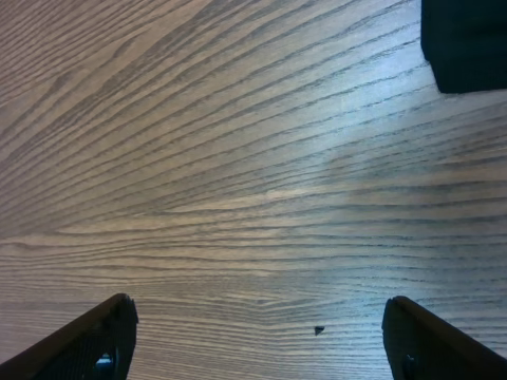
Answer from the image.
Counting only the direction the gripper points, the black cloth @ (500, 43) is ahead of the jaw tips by 0.086 m.
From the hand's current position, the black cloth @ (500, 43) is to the right.
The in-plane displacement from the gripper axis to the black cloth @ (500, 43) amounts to 0.102 m right and 0.067 m up.
